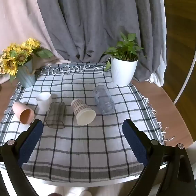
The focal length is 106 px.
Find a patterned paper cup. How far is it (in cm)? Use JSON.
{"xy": [83, 114], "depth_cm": 35.1}
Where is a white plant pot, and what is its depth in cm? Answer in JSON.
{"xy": [123, 71], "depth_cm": 47.6}
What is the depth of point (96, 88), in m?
0.45
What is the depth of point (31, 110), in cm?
40.1
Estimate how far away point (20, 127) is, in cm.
37.4
